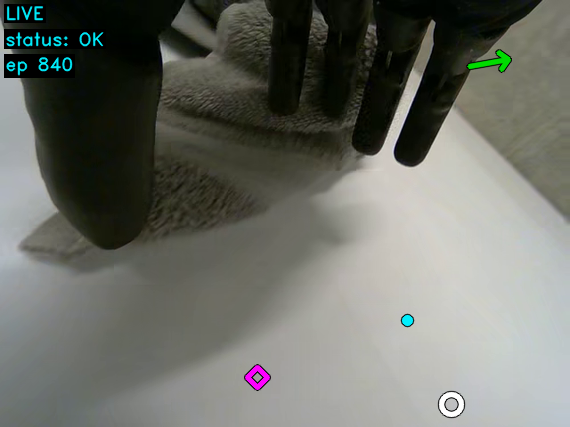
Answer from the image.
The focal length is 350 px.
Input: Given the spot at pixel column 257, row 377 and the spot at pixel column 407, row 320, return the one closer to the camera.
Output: The spot at pixel column 257, row 377.
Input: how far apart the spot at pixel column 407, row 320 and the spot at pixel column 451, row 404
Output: 45mm.
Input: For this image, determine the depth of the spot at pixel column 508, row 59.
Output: 561mm.
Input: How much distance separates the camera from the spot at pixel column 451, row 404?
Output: 179mm.
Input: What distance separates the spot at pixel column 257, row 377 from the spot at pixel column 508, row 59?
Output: 644mm.
